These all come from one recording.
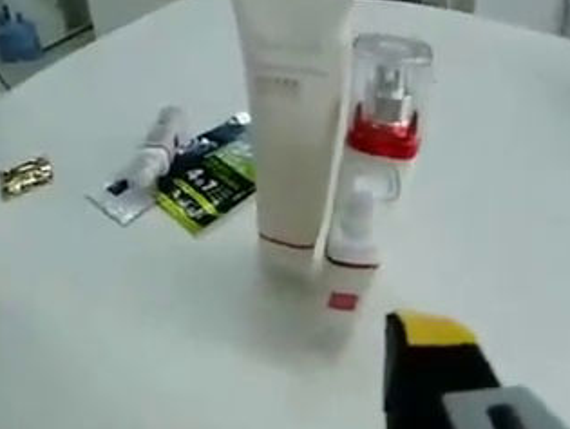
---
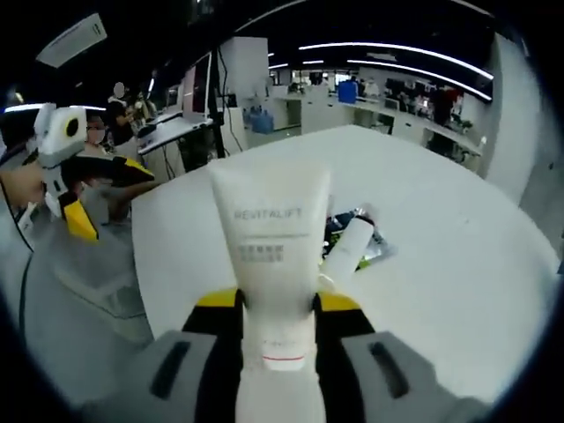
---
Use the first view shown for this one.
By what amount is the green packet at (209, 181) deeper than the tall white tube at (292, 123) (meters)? 0.149 metres.
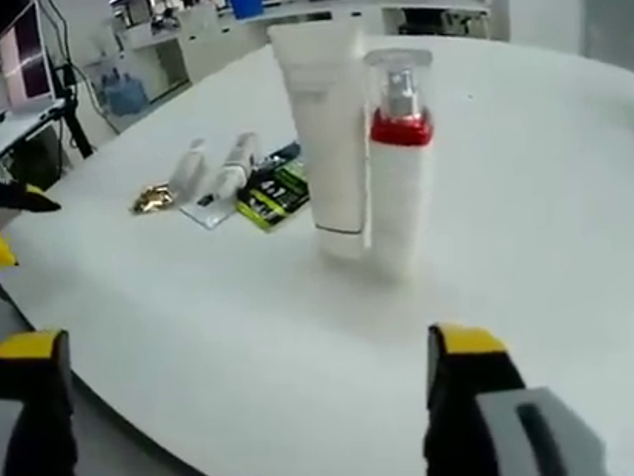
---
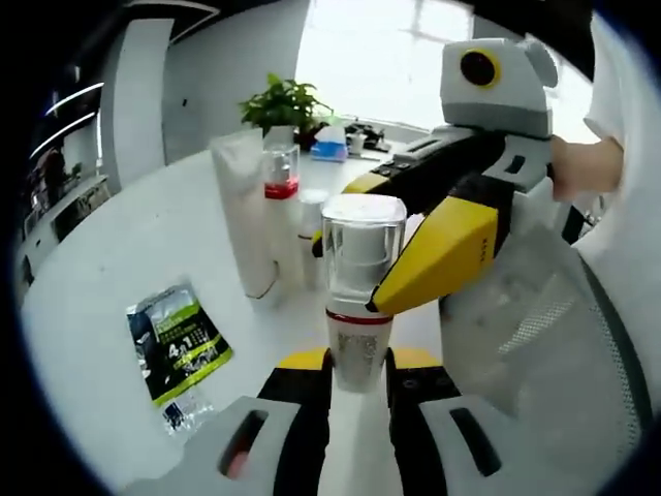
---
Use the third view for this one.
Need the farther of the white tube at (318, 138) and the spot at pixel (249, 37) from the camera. The spot at pixel (249, 37).
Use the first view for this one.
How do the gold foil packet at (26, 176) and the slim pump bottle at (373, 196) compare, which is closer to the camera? The slim pump bottle.
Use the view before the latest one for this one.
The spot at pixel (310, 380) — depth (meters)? 0.204 metres.
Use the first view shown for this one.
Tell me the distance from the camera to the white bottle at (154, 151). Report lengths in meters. 0.336 metres.
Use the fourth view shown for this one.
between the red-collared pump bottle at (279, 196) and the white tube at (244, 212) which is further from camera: The red-collared pump bottle.
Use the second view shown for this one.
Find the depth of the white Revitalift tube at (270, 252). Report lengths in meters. 0.093 metres.
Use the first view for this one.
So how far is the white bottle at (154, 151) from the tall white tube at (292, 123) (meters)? 0.189 metres.
